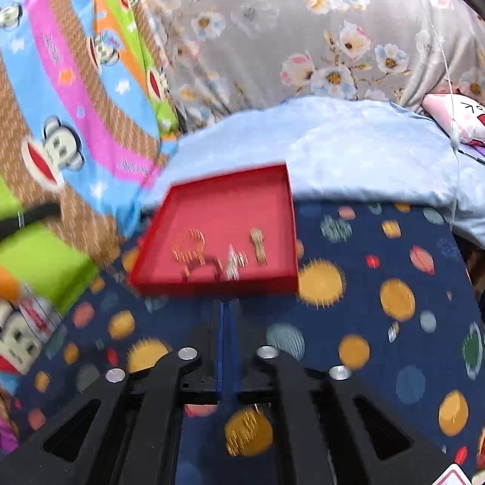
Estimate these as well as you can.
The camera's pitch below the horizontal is 38 degrees.
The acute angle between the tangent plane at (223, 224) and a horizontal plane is 8 degrees.
